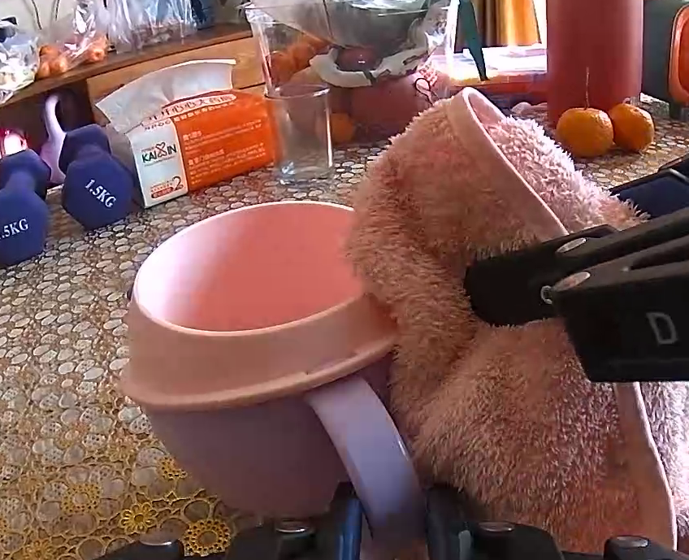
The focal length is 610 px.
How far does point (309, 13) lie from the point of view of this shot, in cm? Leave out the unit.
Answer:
53.1
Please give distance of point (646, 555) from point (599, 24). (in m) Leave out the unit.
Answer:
0.575
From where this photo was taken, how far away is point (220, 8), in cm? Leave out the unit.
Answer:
179.2
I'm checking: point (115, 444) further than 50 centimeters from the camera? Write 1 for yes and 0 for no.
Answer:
0
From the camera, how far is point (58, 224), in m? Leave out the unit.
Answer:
0.527
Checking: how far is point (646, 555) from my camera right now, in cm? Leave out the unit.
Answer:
7.8
